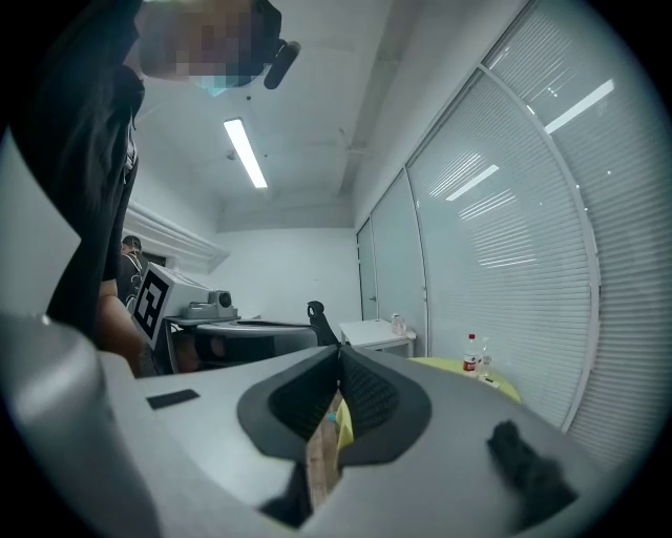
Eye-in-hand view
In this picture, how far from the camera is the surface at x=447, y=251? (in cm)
about 99.0 centimetres
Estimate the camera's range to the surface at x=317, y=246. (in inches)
about 128.1 inches
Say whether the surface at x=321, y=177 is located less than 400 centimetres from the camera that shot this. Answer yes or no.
yes
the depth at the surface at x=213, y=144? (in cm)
about 167.8 centimetres
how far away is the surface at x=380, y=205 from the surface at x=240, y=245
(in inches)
about 112.7 inches
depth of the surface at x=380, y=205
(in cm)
about 209.5 centimetres
